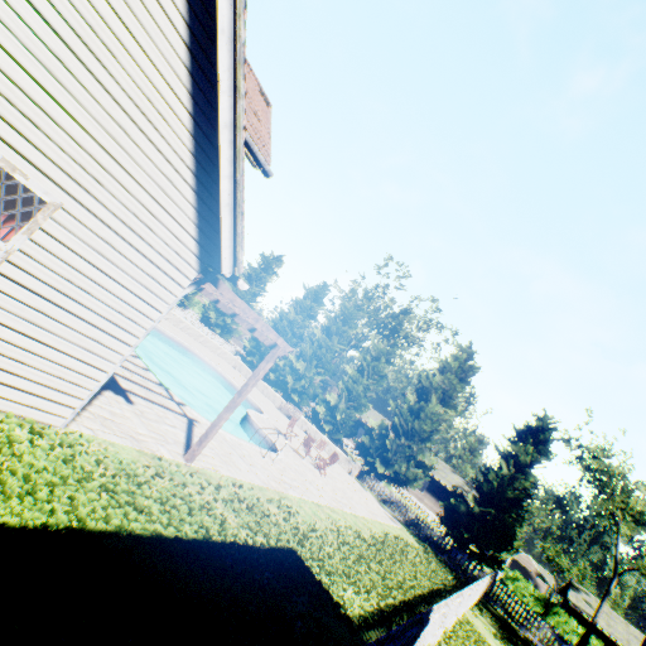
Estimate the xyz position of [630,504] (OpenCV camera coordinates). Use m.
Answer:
(28.50, 16.69, 39.21)

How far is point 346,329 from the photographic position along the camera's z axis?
122ft

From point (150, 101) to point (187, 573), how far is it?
576cm

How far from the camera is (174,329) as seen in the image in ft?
93.7

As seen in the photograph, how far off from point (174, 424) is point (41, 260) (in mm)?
6224

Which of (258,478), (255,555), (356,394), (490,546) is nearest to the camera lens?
(255,555)

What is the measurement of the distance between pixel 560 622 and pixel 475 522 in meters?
23.7

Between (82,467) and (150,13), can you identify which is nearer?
(150,13)

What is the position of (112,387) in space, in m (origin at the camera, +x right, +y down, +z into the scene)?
(-4.71, 1.43, 9.05)

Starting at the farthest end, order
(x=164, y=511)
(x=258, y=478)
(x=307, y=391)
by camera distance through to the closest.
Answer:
(x=307, y=391) > (x=258, y=478) > (x=164, y=511)

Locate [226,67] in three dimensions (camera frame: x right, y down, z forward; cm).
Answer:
(-119, -313, 474)

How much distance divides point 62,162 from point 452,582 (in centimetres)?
2315

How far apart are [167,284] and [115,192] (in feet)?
5.10

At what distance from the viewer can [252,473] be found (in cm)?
1132

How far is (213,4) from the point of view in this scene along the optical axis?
4.39m

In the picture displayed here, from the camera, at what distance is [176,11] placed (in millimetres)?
4444

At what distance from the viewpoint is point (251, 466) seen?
1191 cm

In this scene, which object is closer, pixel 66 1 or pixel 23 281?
pixel 66 1

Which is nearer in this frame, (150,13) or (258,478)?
(150,13)

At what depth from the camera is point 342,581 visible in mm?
9177

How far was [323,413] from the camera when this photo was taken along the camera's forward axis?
3314 cm

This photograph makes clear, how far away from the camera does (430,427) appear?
30.7 m

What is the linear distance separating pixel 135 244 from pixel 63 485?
10.0ft
